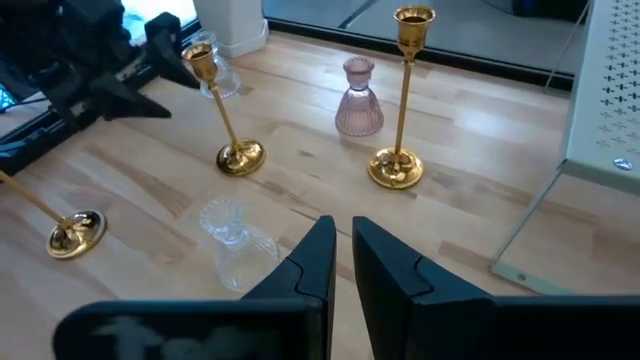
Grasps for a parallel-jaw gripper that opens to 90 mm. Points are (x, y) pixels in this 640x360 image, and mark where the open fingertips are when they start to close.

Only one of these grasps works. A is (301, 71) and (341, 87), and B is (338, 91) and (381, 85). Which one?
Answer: B

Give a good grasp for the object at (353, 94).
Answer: [[336, 78], [381, 94]]

